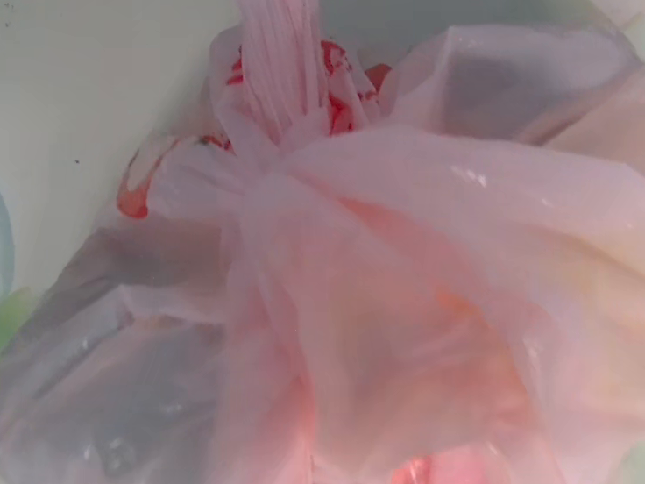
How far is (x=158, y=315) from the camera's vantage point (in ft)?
0.515

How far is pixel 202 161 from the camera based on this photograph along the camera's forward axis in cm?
16.5

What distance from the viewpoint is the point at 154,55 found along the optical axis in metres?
0.303

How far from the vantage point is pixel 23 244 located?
11.62 inches

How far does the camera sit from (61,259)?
29.1 centimetres
